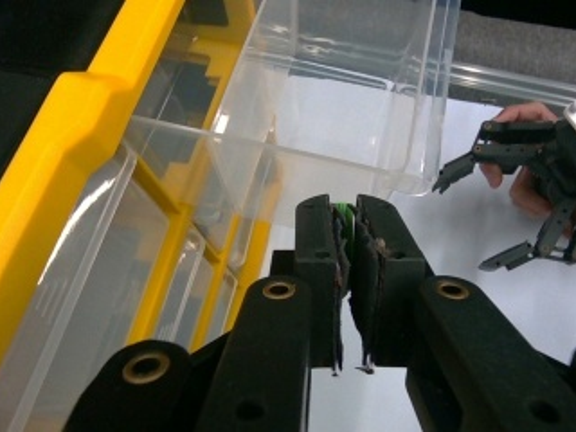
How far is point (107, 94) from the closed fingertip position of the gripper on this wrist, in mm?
83

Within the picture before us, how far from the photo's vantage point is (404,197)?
0.441 metres

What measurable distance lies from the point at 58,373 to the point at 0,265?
0.066 metres

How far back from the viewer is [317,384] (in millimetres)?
373

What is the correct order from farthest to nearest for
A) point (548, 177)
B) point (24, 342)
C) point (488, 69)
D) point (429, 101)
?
point (488, 69), point (548, 177), point (429, 101), point (24, 342)

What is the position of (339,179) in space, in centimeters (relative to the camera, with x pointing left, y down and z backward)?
(-1.9, -1.3, -14.0)

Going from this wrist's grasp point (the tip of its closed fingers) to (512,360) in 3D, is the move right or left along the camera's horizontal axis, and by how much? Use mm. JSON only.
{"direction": "right", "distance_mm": 17}

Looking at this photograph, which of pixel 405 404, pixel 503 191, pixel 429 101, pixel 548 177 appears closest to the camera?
pixel 429 101

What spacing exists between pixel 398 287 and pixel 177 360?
44mm

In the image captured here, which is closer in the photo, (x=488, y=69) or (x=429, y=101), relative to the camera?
(x=429, y=101)

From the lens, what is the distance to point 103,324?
168 mm

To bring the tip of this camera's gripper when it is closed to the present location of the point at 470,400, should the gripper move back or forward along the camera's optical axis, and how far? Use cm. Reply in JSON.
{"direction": "back", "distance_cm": 6.1}

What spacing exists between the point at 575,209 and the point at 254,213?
27.1cm

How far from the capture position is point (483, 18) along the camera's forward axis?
53.11 inches

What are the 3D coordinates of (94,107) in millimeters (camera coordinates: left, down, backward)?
(57, -32, -118)

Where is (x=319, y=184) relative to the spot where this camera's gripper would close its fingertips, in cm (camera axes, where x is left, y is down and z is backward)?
(0.3, -2.0, -3.5)

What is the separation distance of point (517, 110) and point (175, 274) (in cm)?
31.5

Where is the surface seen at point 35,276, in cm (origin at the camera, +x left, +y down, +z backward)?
(7.0, 1.7, -11.1)

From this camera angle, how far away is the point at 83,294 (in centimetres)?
15.3

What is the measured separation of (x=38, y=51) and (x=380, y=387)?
36.5cm

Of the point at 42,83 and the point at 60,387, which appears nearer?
the point at 42,83

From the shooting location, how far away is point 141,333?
0.620 feet

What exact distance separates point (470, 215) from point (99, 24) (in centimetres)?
40.3

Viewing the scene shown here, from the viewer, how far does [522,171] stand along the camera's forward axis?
0.363 metres

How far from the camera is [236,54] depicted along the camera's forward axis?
0.251 metres

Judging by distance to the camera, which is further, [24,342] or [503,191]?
[503,191]

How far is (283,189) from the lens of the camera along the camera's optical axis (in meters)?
0.162
